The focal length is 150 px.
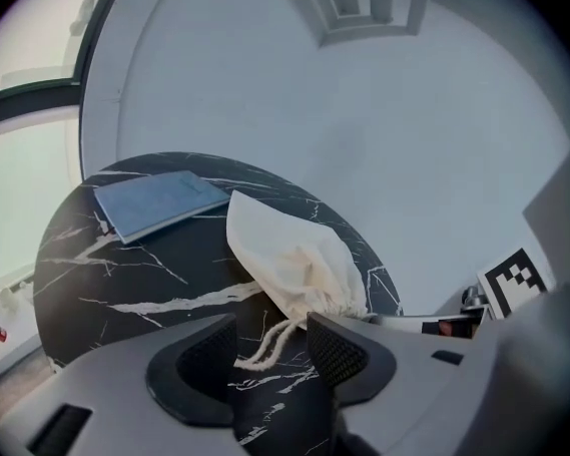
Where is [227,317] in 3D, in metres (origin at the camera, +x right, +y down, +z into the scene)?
(-0.034, 0.053, 0.077)

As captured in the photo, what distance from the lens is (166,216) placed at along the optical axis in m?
0.18

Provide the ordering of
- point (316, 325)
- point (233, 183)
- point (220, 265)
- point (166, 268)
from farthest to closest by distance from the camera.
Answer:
point (233, 183) > point (220, 265) > point (166, 268) > point (316, 325)

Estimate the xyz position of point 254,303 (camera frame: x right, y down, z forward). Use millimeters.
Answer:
(-33, 85, 156)

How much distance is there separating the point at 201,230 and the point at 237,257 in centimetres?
7.5

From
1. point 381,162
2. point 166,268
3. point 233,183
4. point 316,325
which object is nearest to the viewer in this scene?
point 316,325

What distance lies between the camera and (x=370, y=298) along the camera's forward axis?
26.5 centimetres

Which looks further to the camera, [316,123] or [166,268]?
[316,123]

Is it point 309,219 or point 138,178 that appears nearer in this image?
point 138,178

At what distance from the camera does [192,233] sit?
19.2 cm

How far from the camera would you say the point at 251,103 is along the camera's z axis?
0.64 metres

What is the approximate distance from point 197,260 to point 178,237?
0.05 metres

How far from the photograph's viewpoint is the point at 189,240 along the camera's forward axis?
0.18 metres

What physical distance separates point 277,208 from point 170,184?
0.823 feet

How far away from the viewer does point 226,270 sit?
17.3 centimetres

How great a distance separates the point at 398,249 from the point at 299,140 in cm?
90.9

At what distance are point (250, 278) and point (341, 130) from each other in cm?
96.9

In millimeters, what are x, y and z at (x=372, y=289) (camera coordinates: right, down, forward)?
(194, 131, 295)

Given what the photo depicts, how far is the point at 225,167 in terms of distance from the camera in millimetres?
475

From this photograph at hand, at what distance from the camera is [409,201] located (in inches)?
28.64

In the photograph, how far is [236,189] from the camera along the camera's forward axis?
0.37m

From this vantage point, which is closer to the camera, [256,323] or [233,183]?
[256,323]

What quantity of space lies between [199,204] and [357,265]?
14.44 inches
